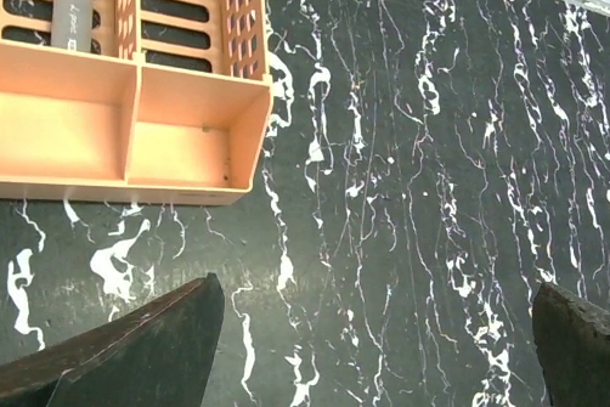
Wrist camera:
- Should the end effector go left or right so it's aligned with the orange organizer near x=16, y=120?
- The orange organizer near x=16, y=120 lies to the gripper's left.
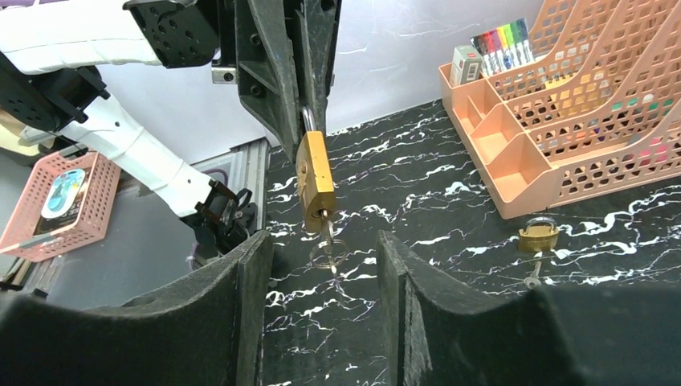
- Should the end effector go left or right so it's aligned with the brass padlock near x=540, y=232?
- The brass padlock near x=540, y=232 lies to the gripper's right.
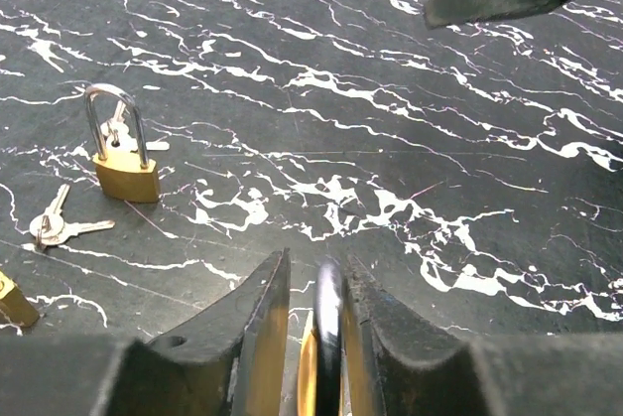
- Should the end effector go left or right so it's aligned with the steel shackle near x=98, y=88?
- The steel shackle near x=98, y=88 lies to the gripper's left.
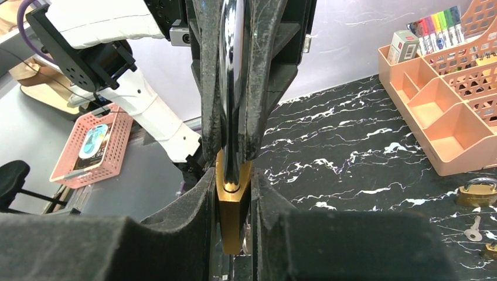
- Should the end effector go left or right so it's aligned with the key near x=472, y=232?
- The key near x=472, y=232 lies to the gripper's right.
